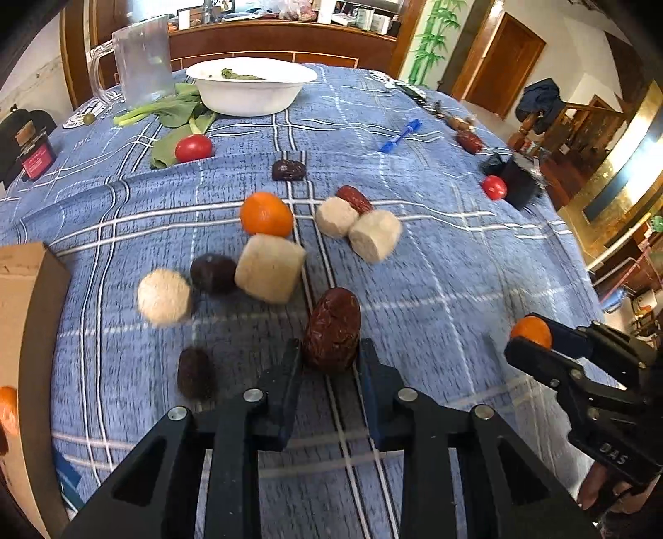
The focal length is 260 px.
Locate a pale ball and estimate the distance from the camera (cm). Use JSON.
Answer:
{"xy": [164, 297], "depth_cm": 10.8}

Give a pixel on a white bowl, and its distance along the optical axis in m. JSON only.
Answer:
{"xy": [251, 89], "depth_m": 0.189}

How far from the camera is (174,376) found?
109 millimetres

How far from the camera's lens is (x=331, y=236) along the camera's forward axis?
16.9 centimetres

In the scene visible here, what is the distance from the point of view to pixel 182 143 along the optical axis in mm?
163

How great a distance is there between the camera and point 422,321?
15.2cm

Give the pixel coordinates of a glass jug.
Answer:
[143,62]

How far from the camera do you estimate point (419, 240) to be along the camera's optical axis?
0.183 meters

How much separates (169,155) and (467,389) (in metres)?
0.292

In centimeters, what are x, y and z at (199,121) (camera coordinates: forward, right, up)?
(21.2, -14.4, 17.2)

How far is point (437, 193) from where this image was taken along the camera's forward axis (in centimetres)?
21.5

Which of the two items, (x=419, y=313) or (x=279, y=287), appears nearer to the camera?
(x=279, y=287)

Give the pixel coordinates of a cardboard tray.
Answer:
(25, 315)

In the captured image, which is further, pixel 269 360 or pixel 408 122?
pixel 408 122

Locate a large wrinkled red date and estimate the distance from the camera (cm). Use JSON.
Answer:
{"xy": [332, 328], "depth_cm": 11.3}

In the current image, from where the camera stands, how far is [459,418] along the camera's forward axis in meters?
0.066

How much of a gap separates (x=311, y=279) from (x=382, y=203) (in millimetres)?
90

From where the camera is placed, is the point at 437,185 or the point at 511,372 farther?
the point at 437,185

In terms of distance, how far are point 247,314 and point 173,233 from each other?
0.081m

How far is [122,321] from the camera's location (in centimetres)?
11.5

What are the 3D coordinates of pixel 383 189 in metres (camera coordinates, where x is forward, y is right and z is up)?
(0.203, 0.045, 0.076)

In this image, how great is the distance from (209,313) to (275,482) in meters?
0.098
